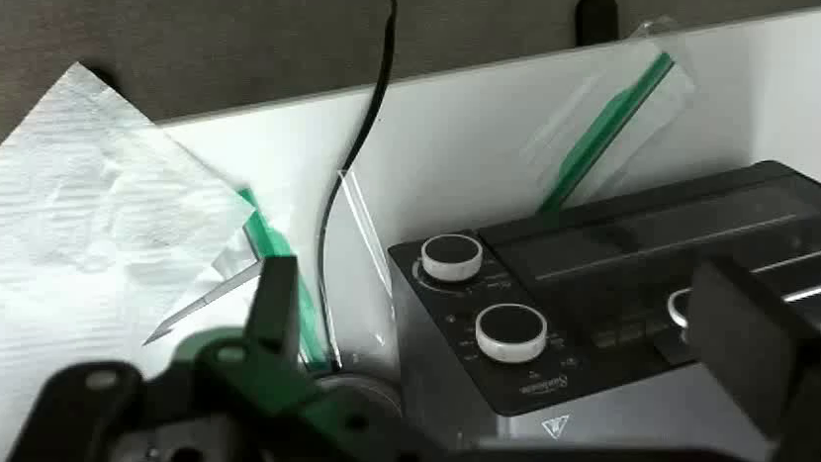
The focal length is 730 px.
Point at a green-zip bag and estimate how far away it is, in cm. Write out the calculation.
Location: (605, 134)
Opposite edges: (548, 188), (667, 54)
Size in pixels = √((667 − 548)² + (188 − 54)²) = 179 px
Real size ≈ 14.3 cm
Distance from the camera = focal length × real size / size in pixels = 730 × 14.3 / 179 = 58.3 cm
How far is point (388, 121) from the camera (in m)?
0.538
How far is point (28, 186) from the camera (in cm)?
46.8
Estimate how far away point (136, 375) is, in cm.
11.2
